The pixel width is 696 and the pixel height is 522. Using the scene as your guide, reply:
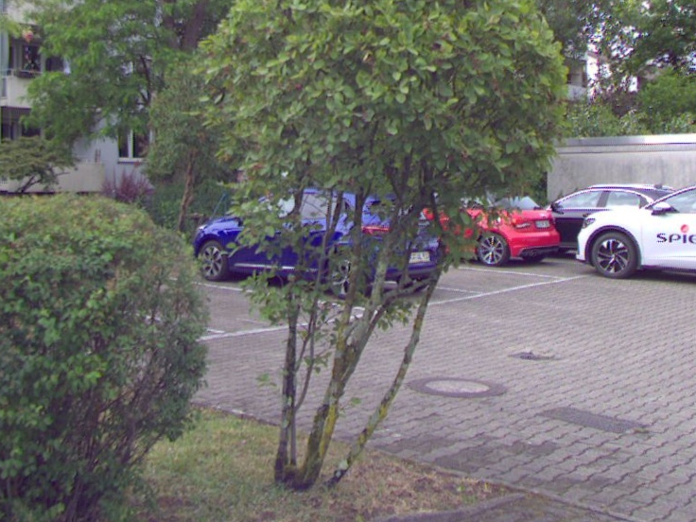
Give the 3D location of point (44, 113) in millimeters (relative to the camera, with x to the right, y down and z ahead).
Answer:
(-7313, -3384, 21931)

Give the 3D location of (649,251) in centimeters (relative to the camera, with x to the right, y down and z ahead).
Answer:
(473, -18, 1529)

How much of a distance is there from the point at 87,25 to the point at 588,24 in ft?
111

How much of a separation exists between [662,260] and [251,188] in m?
11.9

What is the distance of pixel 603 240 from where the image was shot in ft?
51.8

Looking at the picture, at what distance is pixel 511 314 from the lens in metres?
11.6

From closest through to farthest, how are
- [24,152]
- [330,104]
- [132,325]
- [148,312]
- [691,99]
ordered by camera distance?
[330,104], [132,325], [148,312], [24,152], [691,99]

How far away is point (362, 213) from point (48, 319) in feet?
20.0

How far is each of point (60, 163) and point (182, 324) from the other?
19962mm

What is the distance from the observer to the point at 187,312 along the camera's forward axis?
11014mm

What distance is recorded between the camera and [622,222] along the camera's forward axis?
15.5 metres

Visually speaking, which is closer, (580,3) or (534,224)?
(534,224)

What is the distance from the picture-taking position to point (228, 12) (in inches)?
166

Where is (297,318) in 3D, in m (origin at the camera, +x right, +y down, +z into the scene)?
(-0.59, 0.62, 10.69)

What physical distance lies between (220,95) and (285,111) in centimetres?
99

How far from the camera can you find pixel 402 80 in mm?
3797

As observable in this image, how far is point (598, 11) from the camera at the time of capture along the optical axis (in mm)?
46316

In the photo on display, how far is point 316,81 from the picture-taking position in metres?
3.80

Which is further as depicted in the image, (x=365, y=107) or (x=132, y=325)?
(x=132, y=325)

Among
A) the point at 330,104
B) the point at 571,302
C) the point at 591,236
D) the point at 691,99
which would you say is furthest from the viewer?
the point at 691,99

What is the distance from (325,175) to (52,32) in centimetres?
1951

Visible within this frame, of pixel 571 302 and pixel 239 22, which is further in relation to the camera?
pixel 571 302

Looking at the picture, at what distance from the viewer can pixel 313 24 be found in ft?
12.7
